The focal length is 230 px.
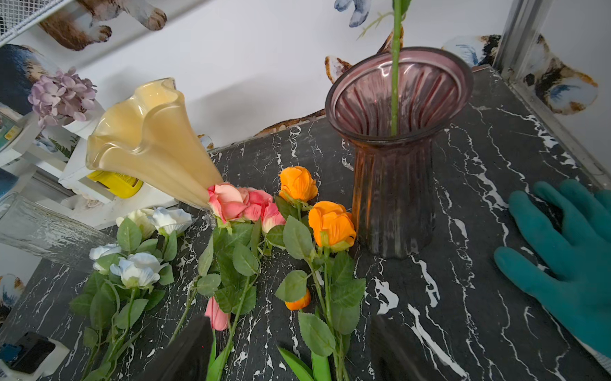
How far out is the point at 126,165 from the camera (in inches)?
10.62

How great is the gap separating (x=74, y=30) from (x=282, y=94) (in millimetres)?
393

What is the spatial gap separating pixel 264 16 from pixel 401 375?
483mm

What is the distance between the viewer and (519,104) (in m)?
0.385

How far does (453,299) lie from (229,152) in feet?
1.644

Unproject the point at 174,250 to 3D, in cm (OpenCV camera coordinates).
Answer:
(-25.3, 10.8, 42.4)

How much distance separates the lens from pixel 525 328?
0.245 meters

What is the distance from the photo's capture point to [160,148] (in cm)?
26.9

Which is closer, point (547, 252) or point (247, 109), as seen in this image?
point (547, 252)

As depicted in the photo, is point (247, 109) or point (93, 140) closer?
point (93, 140)

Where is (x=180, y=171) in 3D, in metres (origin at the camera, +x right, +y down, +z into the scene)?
(-0.176, -0.024, 0.311)

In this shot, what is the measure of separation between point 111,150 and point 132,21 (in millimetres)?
291

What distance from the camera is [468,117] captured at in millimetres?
402

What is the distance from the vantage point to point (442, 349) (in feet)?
0.238

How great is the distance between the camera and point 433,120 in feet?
0.600

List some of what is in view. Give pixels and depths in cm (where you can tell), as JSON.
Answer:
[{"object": "purple vase", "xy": [391, 186], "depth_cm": 21.5}, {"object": "teal glove", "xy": [584, 257]}]

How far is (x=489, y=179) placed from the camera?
0.337 m

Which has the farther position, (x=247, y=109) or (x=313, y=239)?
(x=247, y=109)
